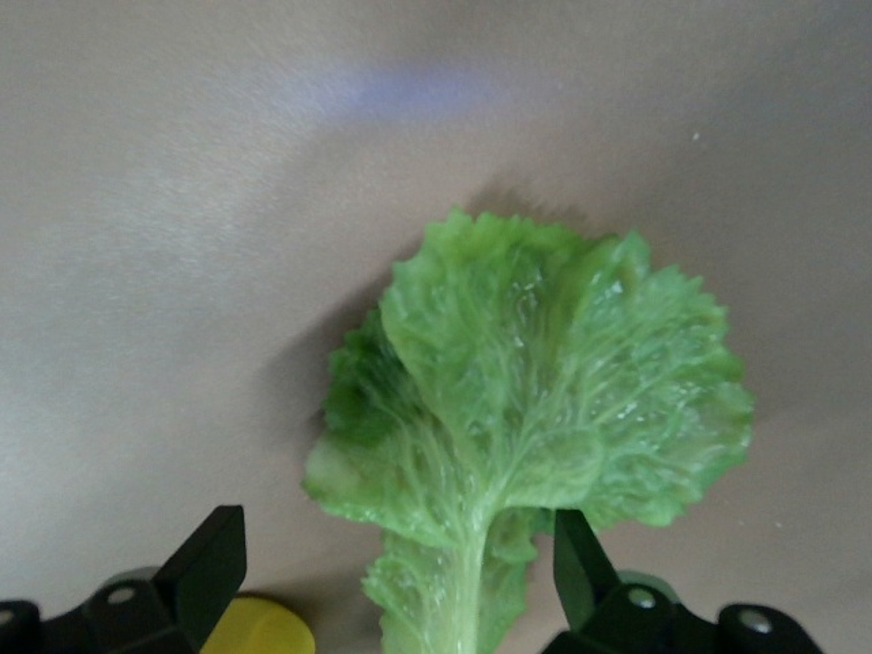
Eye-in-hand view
left or right from the fingertips to the lettuce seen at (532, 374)	right
the lettuce distance to camera	13.5 cm
EE-frame vertical error the lettuce	5.1 cm up
